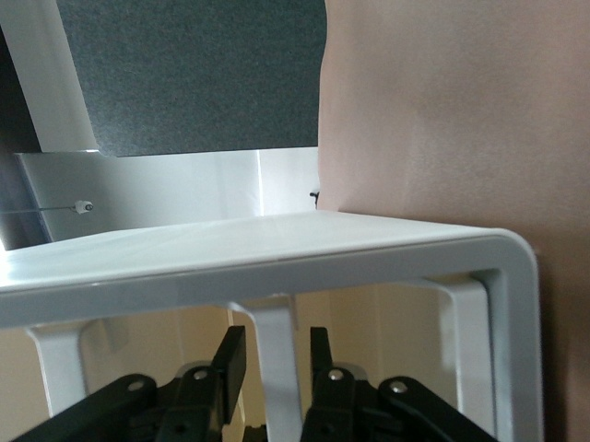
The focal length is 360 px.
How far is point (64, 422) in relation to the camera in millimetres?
96

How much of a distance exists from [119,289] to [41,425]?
4.0 cm

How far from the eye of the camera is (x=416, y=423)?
97 mm

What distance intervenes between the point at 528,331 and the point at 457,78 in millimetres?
116

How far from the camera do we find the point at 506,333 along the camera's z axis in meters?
0.117

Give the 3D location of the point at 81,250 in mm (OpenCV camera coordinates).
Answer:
(-120, 14, 197)

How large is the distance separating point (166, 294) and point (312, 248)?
0.046 meters

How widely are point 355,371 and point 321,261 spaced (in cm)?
21.3

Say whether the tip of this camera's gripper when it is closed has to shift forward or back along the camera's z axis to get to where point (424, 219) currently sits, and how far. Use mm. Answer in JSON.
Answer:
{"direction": "forward", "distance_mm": 49}

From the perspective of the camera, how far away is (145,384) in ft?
0.370

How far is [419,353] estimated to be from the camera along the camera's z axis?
6.65 inches

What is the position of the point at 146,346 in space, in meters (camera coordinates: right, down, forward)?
(-0.069, 0.055, 0.161)

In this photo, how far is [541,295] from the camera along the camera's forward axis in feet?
0.413

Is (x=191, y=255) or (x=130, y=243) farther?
(x=130, y=243)

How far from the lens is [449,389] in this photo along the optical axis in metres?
0.135

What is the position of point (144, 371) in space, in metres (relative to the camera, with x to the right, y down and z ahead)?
(-0.068, 0.065, 0.157)

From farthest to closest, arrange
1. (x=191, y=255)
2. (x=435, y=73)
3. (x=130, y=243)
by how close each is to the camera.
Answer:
(x=130, y=243) → (x=435, y=73) → (x=191, y=255)

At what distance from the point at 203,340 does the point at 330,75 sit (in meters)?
0.346

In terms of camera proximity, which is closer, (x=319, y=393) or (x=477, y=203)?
(x=319, y=393)

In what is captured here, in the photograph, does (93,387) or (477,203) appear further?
(477,203)

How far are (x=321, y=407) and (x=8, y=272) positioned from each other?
13.2cm

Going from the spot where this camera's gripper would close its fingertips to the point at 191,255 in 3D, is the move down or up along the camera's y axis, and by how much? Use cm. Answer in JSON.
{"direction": "up", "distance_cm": 5.1}

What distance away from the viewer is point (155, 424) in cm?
10.6

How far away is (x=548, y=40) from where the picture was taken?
116 millimetres

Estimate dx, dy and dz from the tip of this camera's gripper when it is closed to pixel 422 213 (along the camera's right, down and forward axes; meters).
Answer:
(0.085, -0.069, 0.051)

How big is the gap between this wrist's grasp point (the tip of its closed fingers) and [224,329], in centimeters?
10.5

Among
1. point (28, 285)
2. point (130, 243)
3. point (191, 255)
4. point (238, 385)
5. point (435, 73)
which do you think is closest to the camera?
point (28, 285)
